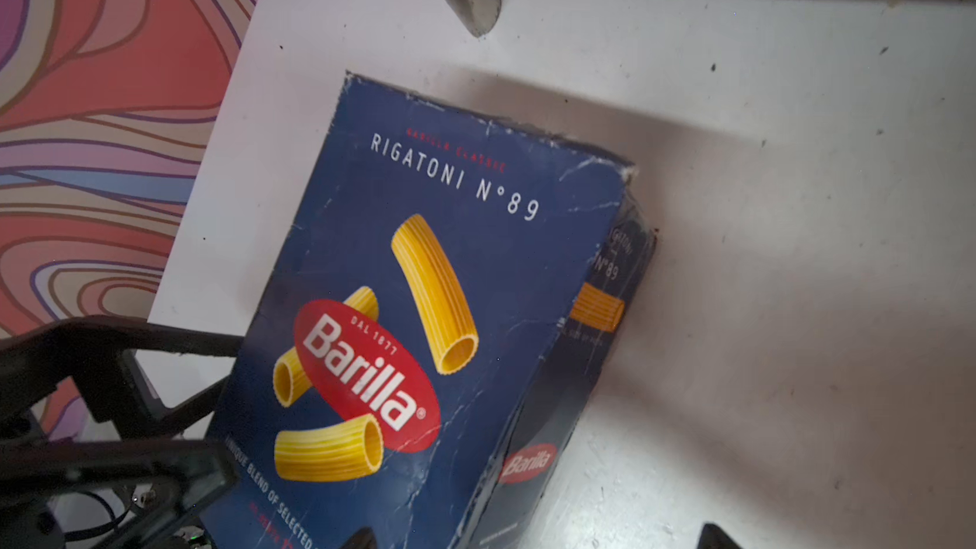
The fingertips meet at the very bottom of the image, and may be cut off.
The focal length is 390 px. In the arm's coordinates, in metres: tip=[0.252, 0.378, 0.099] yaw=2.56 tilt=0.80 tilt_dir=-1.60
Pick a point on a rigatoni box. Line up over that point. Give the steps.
Rigatoni box: pixel (469, 245)
Going straight down, the gripper lands at: (619, 483)
Error right in the image ~ -0.030 m
Error up in the image ~ 0.082 m
Image right, in the arm's axes = (cos(yaw), sin(yaw)) = (cos(2.56), sin(2.56)) = (-0.836, 0.549)
Image up, in the arm's axes = (-sin(yaw), cos(yaw)) = (-0.549, -0.836)
Move = error right * image right + error up * image up = -0.030 * (-0.836, 0.549) + 0.082 * (-0.549, -0.836) = (-0.020, -0.085) m
Goal = tip + move = (0.252, 0.378) + (-0.020, -0.085) = (0.232, 0.293) m
Length of the move = sqrt((-0.020)**2 + (-0.085)**2) = 0.087 m
Lined up before the move (within 0.02 m)? 0.087 >= 0.02, so no
